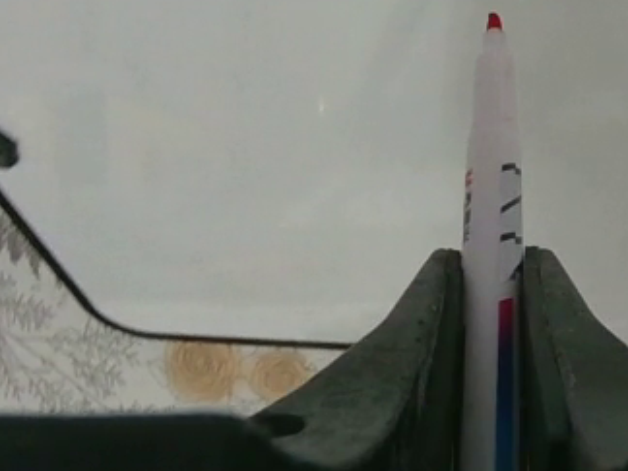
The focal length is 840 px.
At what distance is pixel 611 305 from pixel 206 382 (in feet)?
0.700

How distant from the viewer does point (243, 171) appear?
30.2 cm

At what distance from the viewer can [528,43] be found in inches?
8.75

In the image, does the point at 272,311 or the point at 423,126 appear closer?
the point at 423,126

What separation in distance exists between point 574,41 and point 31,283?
0.338m

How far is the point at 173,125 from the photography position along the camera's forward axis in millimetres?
291

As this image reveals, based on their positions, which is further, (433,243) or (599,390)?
(433,243)

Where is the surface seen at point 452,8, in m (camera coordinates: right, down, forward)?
(0.037, -0.061, 0.219)

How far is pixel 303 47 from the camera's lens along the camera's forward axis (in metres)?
0.246

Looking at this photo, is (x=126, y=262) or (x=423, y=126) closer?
(x=423, y=126)

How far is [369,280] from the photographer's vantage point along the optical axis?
0.341m

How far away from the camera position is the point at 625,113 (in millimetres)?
235

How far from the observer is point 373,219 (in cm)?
30.6

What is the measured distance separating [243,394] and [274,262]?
0.112m

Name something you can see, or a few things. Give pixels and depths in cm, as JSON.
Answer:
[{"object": "white marker", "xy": [493, 177], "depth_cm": 14.0}]

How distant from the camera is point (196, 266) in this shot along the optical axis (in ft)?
1.189

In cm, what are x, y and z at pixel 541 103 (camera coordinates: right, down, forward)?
(6.7, -3.9, 23.9)

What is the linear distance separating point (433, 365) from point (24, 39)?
221mm
